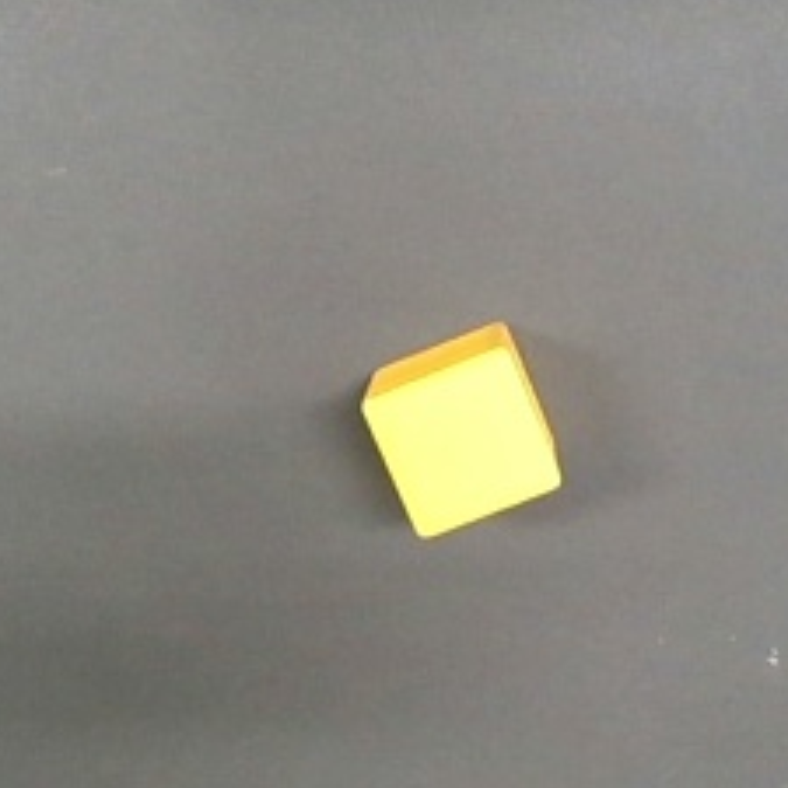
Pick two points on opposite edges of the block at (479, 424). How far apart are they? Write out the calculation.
Real span ≈ 5.3 cm
Edges: (383, 463), (539, 401)
Span in the image = sqrt((539 - 383)^2 + (463 - 401)^2) = 168 px
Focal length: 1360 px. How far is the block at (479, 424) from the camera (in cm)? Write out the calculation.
Distance from the camera = focal length * real span / span in the image = 1360 * 5.3 / 168 = 42.9 cm
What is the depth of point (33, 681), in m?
0.512
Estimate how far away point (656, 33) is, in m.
0.449
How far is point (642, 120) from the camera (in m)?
0.456
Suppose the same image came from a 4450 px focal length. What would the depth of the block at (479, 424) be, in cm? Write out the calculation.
Distance from the camera = focal length * real span / span in the image = 4450 * 5.3 / 168 = 140.4 cm
